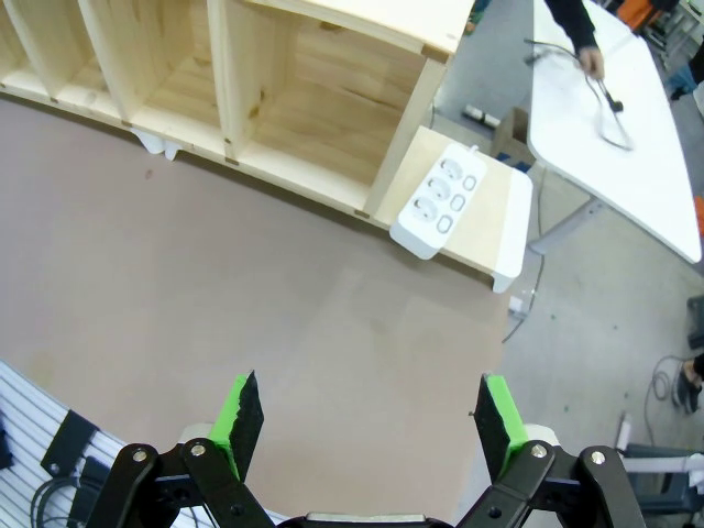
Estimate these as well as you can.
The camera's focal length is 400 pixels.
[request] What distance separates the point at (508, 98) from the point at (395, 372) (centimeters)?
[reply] It's about 213.0 cm.
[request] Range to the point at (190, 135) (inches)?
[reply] It's roughly 19.8 in from the lens.
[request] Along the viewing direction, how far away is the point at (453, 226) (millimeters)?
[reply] About 505 mm from the camera.
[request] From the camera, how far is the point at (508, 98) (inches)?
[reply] I'd estimate 81.9 in.
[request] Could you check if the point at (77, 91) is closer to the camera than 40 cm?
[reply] no
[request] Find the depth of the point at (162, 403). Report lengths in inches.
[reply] Depth: 17.6 in.
